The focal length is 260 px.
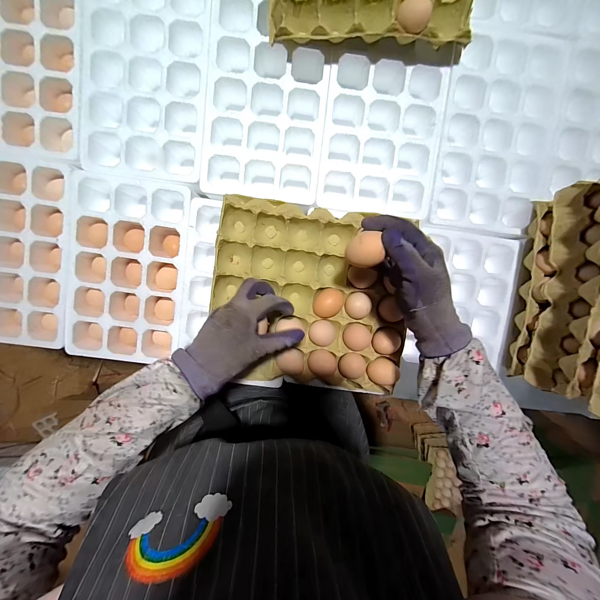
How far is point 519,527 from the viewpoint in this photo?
233mm

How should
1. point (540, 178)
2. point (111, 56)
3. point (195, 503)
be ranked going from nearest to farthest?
point (195, 503) → point (111, 56) → point (540, 178)

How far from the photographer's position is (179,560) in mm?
149

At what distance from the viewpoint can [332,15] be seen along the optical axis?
0.361 meters

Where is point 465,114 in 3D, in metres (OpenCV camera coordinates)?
(0.259, -0.290, 0.404)

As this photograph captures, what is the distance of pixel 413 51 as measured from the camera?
0.390 m

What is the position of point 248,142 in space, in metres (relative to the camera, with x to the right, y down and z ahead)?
(-0.080, -0.244, 0.401)

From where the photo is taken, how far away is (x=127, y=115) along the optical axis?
398 millimetres

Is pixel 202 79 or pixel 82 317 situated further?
pixel 82 317

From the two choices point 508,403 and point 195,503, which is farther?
point 508,403

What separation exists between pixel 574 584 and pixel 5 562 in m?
0.420

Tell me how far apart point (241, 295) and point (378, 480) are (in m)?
0.229

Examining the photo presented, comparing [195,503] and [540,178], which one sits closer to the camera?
[195,503]

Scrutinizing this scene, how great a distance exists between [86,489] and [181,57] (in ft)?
1.827

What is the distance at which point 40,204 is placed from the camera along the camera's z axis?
0.404 meters

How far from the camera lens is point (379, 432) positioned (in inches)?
47.27

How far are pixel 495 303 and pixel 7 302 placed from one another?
0.826m

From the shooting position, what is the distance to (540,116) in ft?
1.344

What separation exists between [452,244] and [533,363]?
0.217m

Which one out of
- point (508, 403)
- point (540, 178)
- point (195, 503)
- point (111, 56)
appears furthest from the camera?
point (540, 178)

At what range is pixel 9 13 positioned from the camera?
0.376 metres

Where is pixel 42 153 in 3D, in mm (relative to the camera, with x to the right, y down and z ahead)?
(-396, -226, 397)

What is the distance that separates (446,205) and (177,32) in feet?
1.669
